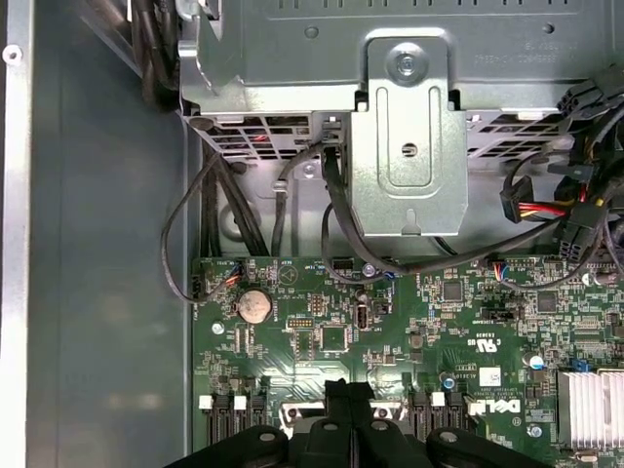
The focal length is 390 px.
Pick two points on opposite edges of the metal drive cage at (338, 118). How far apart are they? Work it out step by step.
Physical size: about 16.7 cm
Opposite edges: (191, 118), (560, 118)
Size in pixels = 560 - 191 = 369 px
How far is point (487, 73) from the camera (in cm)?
16.1
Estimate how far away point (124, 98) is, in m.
0.166
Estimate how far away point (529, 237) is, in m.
0.221
